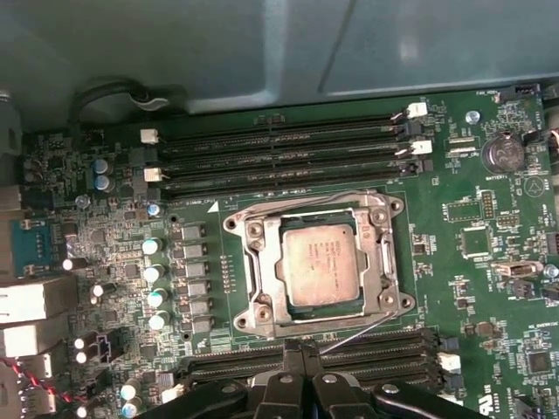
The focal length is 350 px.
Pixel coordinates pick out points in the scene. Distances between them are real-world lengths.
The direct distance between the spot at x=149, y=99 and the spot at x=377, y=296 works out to 159 mm.
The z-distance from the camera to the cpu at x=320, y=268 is 188 mm.
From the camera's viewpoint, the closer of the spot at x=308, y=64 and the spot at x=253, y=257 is the spot at x=308, y=64.
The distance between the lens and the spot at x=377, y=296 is 192 mm.
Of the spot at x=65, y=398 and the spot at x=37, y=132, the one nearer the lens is the spot at x=65, y=398.
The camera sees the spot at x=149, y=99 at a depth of 173 mm.
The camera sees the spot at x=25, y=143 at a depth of 193 mm.
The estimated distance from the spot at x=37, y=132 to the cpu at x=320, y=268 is 177 mm.
